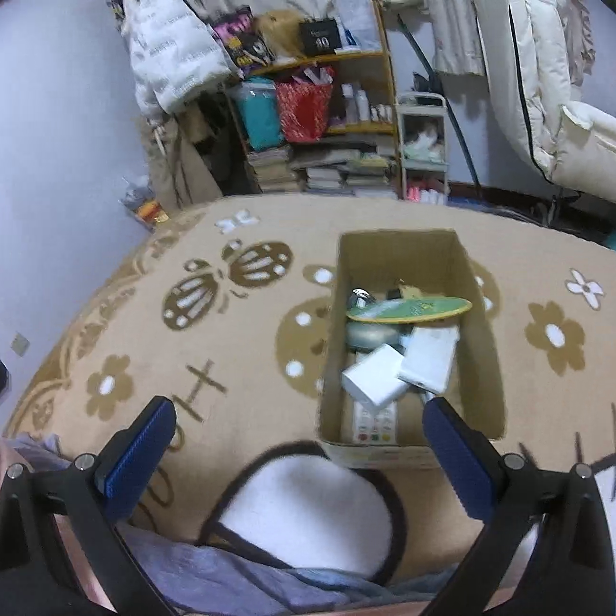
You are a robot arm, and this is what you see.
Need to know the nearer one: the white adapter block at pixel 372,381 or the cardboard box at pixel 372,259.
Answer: white adapter block
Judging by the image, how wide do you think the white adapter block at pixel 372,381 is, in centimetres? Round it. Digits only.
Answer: 6
